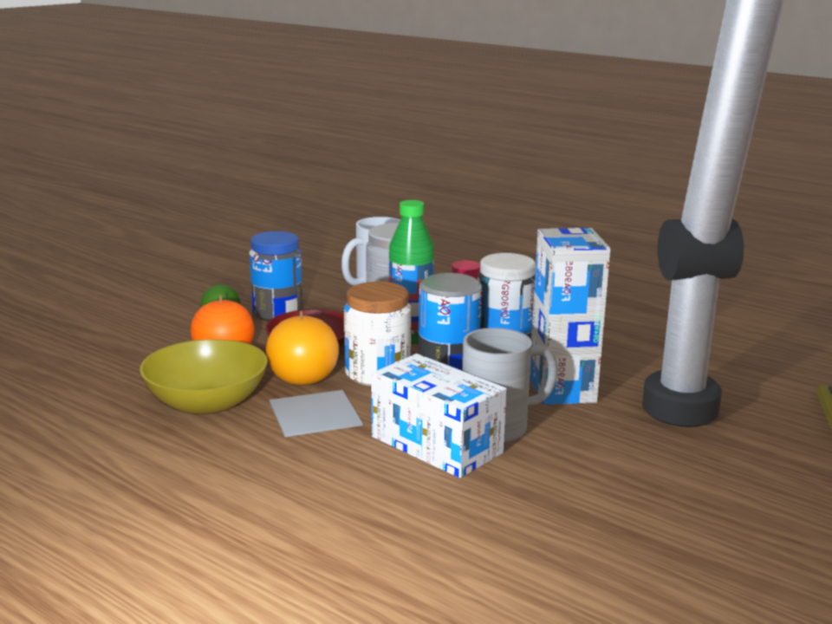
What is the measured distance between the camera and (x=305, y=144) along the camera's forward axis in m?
2.403

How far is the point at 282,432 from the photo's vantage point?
1.079 metres

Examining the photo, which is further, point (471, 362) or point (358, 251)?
point (358, 251)

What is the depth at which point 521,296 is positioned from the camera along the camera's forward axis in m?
1.222

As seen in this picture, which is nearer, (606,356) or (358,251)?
(606,356)

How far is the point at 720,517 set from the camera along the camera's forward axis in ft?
3.076

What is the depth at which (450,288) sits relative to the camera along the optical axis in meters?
1.182

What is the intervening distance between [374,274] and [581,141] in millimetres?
1269

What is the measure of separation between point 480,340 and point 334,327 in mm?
289

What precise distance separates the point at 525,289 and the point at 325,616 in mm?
539

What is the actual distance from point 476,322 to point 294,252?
29.3cm

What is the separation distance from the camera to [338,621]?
794 mm

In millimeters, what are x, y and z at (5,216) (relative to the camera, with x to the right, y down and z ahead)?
(-739, -172, 1818)

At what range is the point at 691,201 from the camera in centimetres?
102.4

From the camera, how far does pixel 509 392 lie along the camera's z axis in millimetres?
1046

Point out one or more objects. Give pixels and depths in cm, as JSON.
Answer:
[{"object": "bowl", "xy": [204, 373], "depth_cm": 118.4}, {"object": "can", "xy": [447, 316], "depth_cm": 117.7}]

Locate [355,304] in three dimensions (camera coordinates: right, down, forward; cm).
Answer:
(-6.9, -0.8, 115.6)

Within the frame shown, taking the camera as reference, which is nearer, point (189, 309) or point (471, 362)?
point (471, 362)
